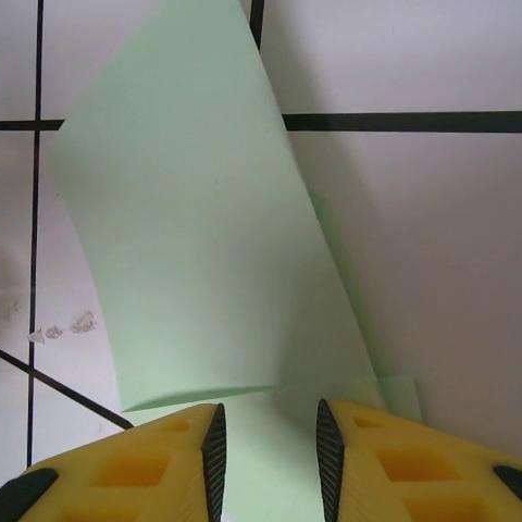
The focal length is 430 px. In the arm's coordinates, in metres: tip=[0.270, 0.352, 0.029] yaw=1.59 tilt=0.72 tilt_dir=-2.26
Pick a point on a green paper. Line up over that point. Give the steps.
Green paper: at (223, 298)
Where the gripper would land: (308, 402)
Error right in the picture ~ -0.026 m
Error up in the picture ~ 0.025 m
Picture right, in the arm's axes = (cos(yaw), sin(yaw)) = (cos(1.59), sin(1.59)) = (-0.019, 1.000)
Picture up, in the arm's axes = (-sin(yaw), cos(yaw)) = (-1.000, -0.019)
Move = error right * picture right + error up * picture up = -0.026 * (-0.019, 1.000) + 0.025 * (-1.000, -0.019) = (-0.025, -0.026) m
Goal = tip + move = (0.270, 0.352) + (-0.025, -0.026) = (0.245, 0.326) m
Distance to move = sqrt((-0.025)**2 + (-0.026)**2) = 0.036 m
Lined up before the move (within 0.02 m)? 0.036 >= 0.02, so no
